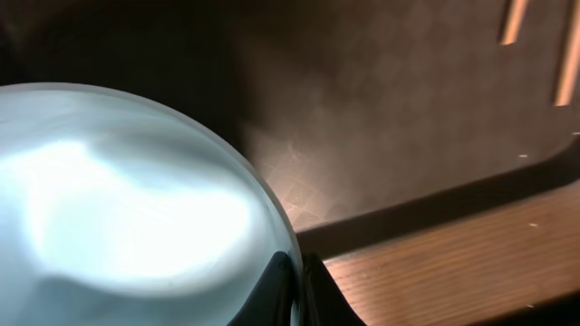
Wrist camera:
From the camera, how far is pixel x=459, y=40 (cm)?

13.7 centimetres

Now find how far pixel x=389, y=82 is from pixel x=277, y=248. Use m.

0.091 metres

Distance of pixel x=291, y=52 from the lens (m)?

0.126 metres

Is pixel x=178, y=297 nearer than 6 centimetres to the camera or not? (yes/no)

No

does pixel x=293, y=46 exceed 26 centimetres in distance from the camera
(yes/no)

No

